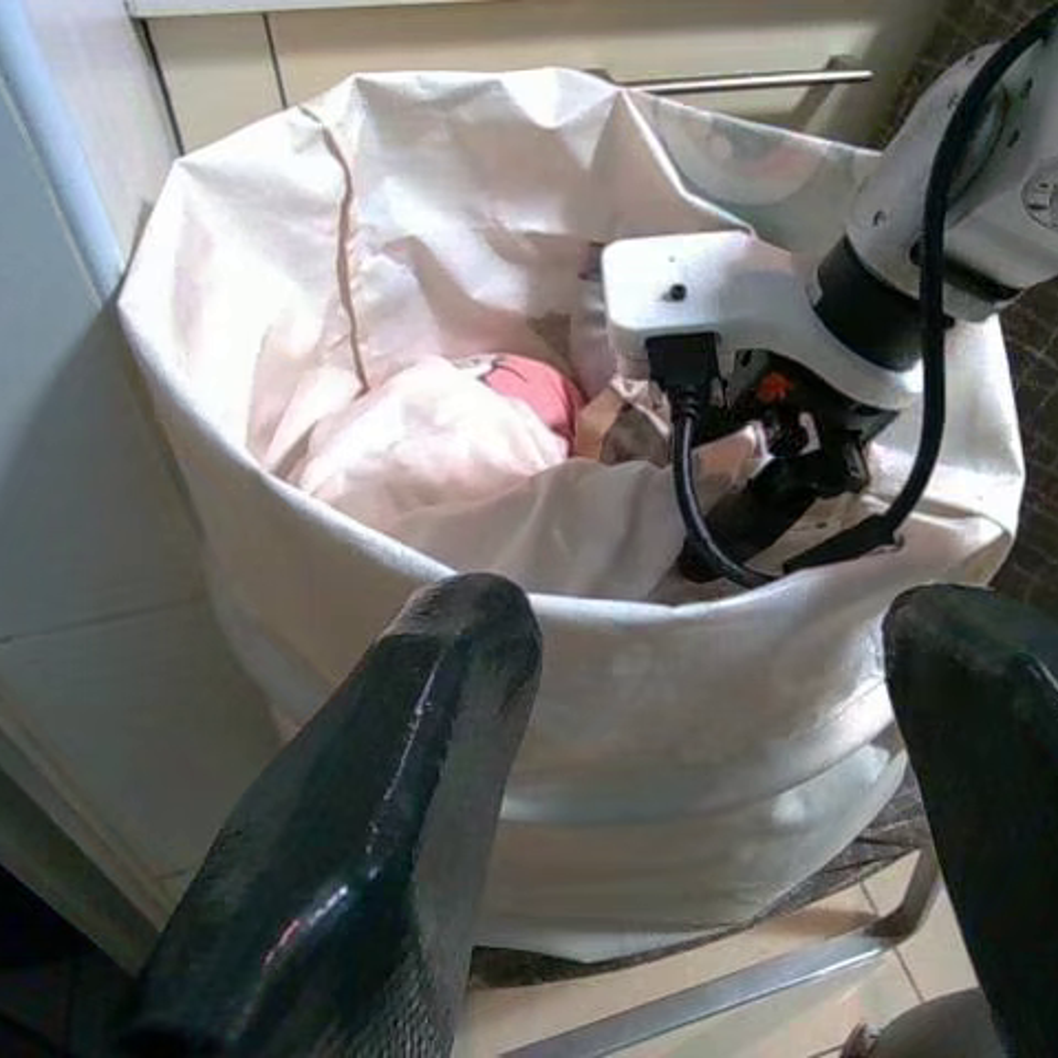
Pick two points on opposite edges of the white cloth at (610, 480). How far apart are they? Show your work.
Physical span ≈ 42.9 cm
Edge pixels: (480, 75), (751, 914)
Span in pixels = sqrt((751 - 480)^2 + (914 - 75)^2) = 882 px
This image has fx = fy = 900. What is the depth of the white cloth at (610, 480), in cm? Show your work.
Depth = focal length * physical span / span in pixels = 900 * 42.9 / 882 = 43.8 cm
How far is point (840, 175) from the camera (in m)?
0.46
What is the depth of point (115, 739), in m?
0.48
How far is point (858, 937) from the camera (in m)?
0.84
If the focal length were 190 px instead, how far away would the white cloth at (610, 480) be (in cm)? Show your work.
Depth = focal length * physical span / span in pixels = 190 * 42.9 / 882 = 9.2 cm
